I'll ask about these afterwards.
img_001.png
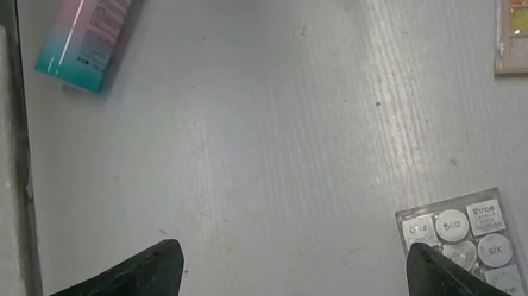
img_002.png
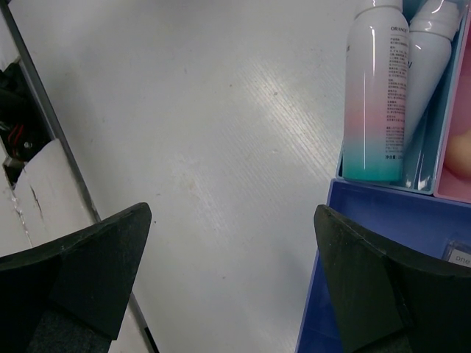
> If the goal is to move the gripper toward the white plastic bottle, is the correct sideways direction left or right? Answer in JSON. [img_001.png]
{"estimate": "left"}
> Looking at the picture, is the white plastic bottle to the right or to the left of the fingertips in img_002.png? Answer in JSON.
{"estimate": "right"}
